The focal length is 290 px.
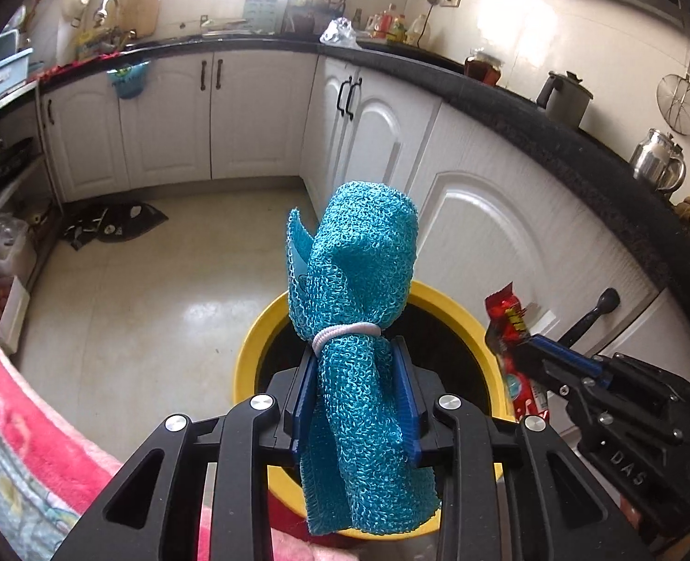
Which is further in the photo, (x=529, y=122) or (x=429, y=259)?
(x=429, y=259)

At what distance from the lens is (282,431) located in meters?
0.070

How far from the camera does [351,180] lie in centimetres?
74.7

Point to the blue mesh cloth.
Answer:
[359,283]

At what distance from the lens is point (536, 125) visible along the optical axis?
0.202 metres

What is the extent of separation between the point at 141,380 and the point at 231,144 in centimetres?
97.3

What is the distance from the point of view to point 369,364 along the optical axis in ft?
0.318

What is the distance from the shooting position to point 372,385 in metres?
0.092

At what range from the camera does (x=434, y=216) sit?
1.411ft

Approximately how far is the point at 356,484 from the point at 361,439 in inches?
0.65

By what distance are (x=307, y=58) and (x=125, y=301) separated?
1.118 m

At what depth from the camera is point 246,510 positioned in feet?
0.134

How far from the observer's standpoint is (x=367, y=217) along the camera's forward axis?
0.122m

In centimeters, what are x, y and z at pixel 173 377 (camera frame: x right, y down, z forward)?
(-47.5, 26.5, 65.7)

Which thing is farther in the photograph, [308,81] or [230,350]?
[308,81]

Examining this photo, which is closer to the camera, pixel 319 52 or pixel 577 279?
pixel 577 279

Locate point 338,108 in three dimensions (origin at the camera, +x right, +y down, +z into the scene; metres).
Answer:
(-0.022, -0.495, 0.719)

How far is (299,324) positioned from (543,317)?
27.6 cm
